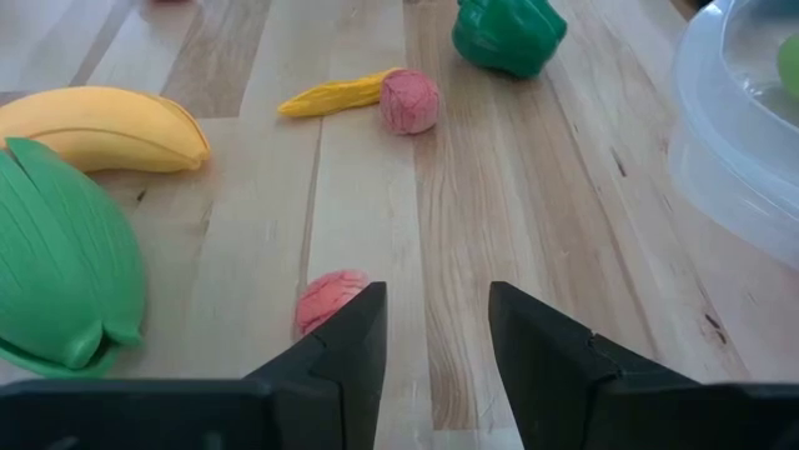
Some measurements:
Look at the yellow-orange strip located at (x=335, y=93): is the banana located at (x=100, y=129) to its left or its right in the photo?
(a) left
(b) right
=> a
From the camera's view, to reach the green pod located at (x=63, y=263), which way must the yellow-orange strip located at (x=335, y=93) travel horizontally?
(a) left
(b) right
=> a
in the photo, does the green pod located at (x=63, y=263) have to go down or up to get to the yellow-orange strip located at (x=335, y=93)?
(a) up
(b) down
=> a
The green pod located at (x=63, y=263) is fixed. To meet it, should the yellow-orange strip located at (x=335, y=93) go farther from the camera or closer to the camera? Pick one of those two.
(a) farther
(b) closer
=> b
